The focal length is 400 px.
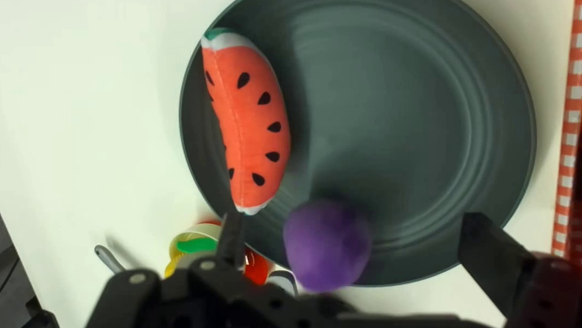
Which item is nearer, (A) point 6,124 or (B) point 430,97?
(B) point 430,97

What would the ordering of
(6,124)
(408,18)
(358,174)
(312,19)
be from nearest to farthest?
(408,18)
(312,19)
(358,174)
(6,124)

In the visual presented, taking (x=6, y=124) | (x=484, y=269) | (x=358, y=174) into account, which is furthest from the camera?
(x=6, y=124)

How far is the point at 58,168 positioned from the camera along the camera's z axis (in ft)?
1.493

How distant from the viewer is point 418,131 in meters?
0.298

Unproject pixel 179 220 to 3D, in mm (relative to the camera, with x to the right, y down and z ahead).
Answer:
(-124, 62, 434)

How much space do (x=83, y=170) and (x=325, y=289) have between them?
0.309 metres

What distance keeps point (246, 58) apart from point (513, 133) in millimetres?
177

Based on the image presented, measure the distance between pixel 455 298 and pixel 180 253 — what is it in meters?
0.262

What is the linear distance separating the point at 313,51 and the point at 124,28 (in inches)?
6.64

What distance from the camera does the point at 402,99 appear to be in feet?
0.955

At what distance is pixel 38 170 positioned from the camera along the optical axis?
18.42 inches

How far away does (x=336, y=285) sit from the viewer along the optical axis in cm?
30.0

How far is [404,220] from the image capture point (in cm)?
33.4

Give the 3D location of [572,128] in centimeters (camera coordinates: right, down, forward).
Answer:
(12.2, -1.5, 18.0)

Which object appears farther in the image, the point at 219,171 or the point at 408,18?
the point at 219,171

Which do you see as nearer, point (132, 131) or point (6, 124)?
point (132, 131)

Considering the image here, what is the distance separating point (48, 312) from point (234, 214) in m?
0.651

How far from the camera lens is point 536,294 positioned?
0.317 feet

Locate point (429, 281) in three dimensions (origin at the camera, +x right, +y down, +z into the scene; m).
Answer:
(0.123, 0.105, 0.361)

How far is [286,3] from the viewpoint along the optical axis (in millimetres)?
269

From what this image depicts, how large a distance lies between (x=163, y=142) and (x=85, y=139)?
0.099 meters

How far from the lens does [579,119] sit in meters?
0.177
